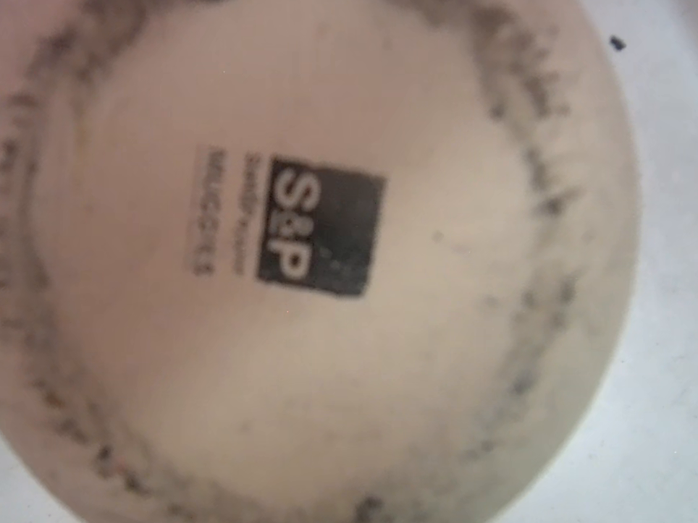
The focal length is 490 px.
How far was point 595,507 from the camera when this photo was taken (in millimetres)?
161

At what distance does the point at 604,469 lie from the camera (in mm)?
159

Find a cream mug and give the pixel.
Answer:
[286,226]

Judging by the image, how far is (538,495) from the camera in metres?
0.159

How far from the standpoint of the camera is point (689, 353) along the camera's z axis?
0.505 feet

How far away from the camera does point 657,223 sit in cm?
14.6

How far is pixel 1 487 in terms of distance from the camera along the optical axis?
5.42 inches

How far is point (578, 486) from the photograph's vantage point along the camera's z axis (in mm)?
159
